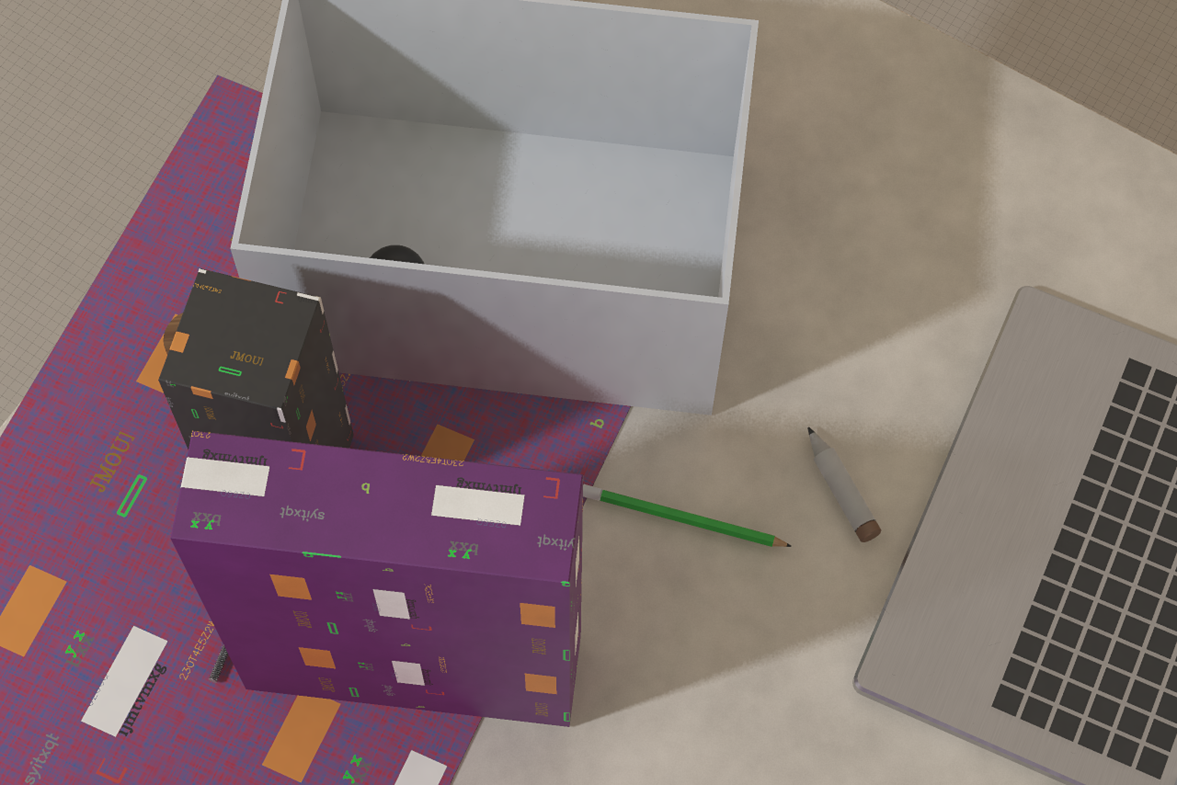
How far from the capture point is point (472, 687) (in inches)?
51.69

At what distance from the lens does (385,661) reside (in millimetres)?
1283

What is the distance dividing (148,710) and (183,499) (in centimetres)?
29.5

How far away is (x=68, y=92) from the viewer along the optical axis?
2.541 metres

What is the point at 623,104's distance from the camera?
1.486m

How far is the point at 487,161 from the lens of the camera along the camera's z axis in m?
1.529

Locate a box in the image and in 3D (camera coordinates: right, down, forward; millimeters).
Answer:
[387,574], at (-104, 94, 1133)

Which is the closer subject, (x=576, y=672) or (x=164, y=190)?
(x=576, y=672)

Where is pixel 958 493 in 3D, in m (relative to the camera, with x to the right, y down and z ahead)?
(0.241, 0.066, 1.427)

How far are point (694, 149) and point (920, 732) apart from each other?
0.434 m

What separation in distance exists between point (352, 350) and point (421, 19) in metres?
0.219

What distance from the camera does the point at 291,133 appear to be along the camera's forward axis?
144.5cm

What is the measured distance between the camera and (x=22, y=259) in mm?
2455

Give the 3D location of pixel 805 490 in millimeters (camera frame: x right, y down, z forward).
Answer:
(142, 64, 1439)

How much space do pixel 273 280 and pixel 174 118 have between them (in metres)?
1.240

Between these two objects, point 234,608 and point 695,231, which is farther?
point 695,231

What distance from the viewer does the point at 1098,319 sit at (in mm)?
1477

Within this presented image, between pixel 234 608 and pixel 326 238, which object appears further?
pixel 326 238
